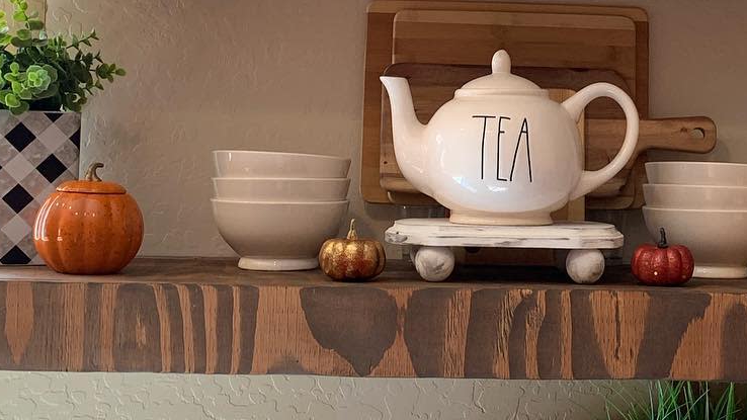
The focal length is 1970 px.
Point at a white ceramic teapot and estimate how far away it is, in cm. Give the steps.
Position in the image: (502, 148)
Edge pixels: (395, 145), (634, 151)
Apparent size = √((634 - 395)² + (151 - 145)²) = 239 px
Physical size ≈ 21.7 cm
Distance from the camera = focal length × physical size / apparent size = 1970 × 21.7 / 239 = 178.9 cm
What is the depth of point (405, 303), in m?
1.72
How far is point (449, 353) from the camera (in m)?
1.71
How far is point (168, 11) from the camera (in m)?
2.01
